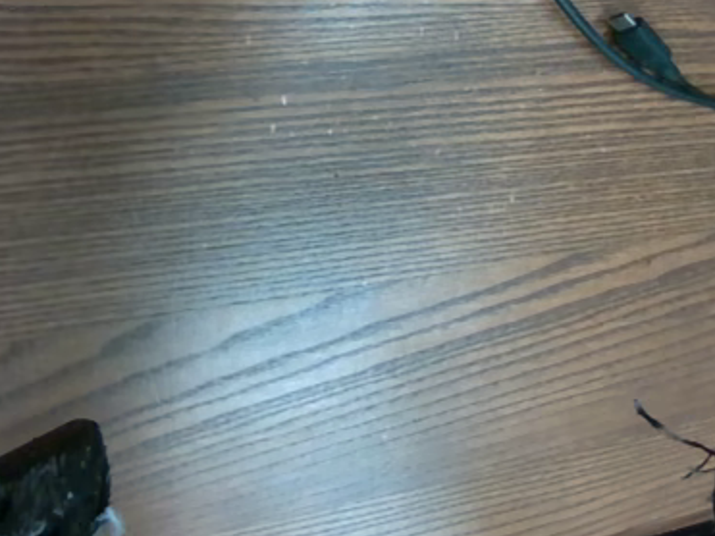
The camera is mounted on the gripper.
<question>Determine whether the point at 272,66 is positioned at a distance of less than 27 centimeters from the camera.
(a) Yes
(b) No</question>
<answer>a</answer>
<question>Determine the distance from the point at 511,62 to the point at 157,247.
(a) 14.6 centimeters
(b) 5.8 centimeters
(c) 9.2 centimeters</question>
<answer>a</answer>
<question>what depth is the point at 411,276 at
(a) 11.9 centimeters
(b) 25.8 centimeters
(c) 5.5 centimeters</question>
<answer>b</answer>
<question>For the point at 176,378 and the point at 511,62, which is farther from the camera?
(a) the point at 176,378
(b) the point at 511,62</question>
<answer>a</answer>
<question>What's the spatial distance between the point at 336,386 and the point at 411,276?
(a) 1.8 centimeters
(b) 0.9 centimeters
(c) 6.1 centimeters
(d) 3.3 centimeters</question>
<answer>c</answer>
